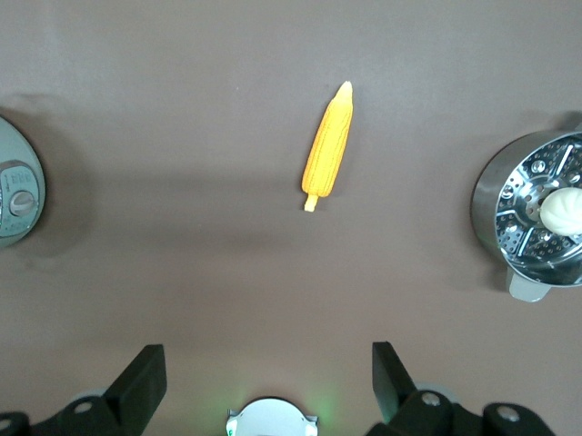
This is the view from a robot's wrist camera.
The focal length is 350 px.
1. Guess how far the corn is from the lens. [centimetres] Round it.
54 centimeters.
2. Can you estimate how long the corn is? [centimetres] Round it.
I make the corn about 21 centimeters.
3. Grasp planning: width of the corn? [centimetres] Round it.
I'd say 5 centimeters.
